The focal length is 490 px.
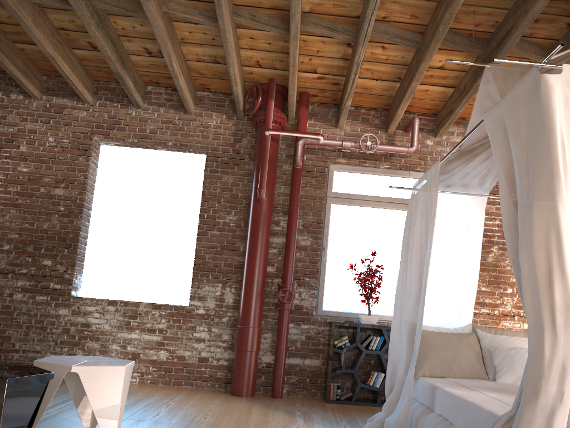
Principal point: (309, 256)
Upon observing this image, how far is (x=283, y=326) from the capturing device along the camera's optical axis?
17.2 feet

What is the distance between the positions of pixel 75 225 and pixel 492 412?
4790 millimetres

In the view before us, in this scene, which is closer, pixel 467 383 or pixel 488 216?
pixel 467 383

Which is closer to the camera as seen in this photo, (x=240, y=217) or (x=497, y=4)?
(x=497, y=4)

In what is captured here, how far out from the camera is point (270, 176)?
5.37m

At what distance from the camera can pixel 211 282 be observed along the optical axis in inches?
216

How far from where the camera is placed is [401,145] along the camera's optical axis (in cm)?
579

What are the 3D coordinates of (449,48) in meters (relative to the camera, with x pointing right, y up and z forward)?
(1.29, 1.92, 4.55)

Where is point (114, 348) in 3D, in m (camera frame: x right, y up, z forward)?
(-2.13, -1.00, 5.36)

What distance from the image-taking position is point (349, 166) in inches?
228

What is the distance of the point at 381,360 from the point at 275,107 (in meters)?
2.99

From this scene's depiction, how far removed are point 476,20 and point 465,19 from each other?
9cm

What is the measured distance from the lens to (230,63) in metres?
4.59

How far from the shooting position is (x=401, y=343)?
13.6ft

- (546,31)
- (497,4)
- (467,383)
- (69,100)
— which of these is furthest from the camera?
(69,100)

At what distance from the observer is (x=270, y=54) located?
16.0 feet

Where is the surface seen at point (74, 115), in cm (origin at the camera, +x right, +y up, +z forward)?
(-271, 162, 564)

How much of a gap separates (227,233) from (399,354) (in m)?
2.46

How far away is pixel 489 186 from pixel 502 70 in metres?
1.36

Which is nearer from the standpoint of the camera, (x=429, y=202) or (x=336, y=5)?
(x=429, y=202)

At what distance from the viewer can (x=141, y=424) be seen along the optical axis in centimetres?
360

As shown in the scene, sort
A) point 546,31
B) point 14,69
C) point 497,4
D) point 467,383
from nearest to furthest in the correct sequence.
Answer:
point 467,383
point 497,4
point 546,31
point 14,69

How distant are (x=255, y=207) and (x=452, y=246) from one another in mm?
2136
